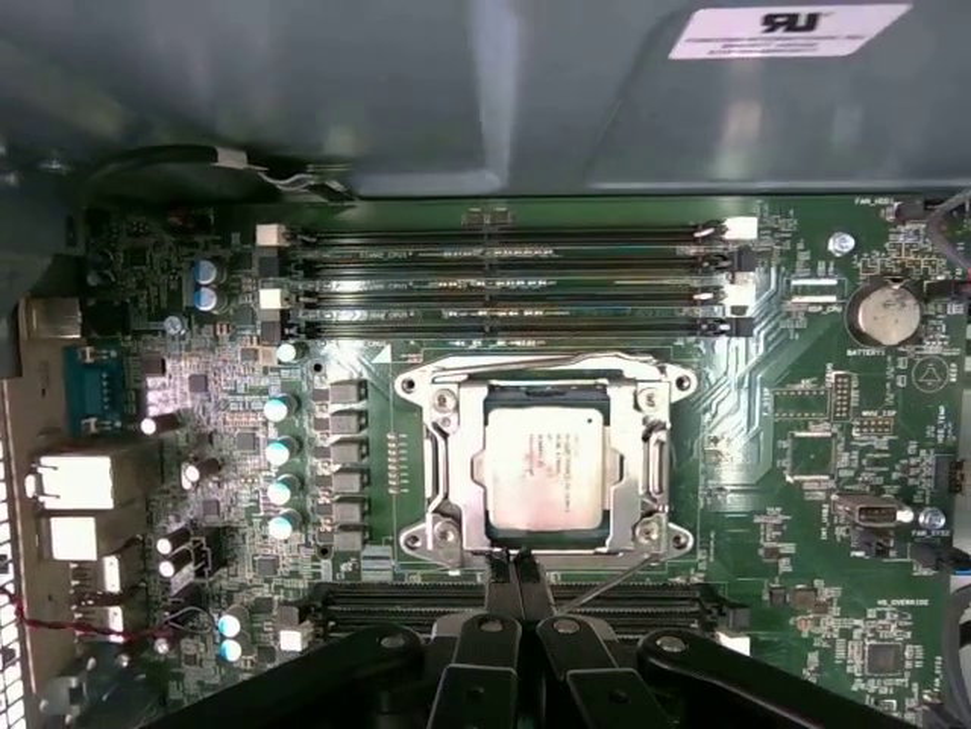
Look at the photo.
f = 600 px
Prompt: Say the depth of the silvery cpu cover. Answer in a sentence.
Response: The silvery cpu cover lies at roughly 8.0 in from the camera.

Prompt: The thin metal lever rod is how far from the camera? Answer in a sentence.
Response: The image puts the thin metal lever rod at a depth of 8.0 in.

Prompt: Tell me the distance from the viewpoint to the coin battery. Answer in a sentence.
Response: Relative to the camera, the coin battery sits at a depth of 7.7 in.

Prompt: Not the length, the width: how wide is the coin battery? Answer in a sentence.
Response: From the image, the width of the coin battery is estimated at 0.9 in.

